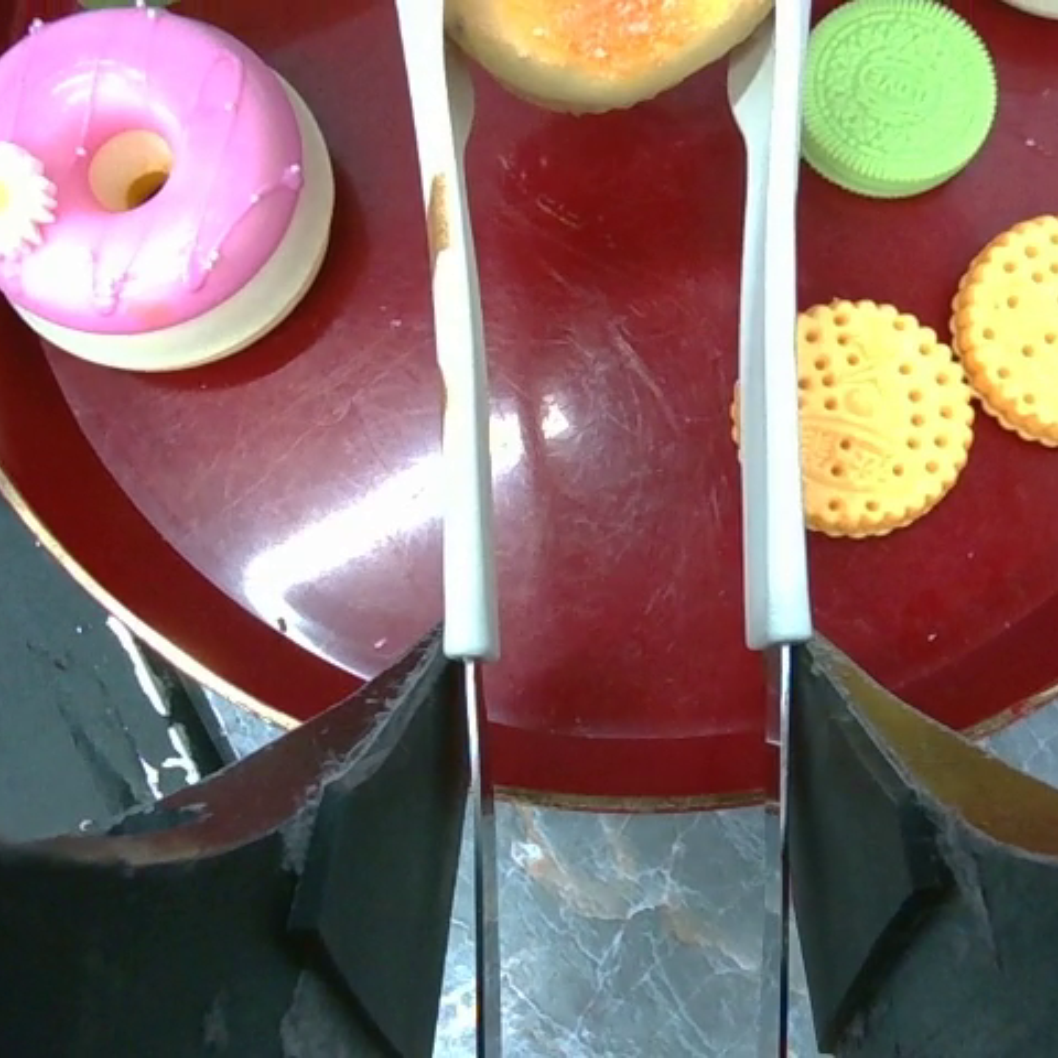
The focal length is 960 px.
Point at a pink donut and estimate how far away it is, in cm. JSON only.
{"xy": [195, 252], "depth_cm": 17.1}
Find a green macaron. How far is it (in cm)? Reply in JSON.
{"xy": [902, 71], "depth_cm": 20.2}
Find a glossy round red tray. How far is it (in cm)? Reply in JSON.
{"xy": [221, 486], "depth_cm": 19.8}
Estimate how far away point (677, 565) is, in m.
0.198
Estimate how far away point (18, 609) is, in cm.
19.6
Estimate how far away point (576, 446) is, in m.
0.200
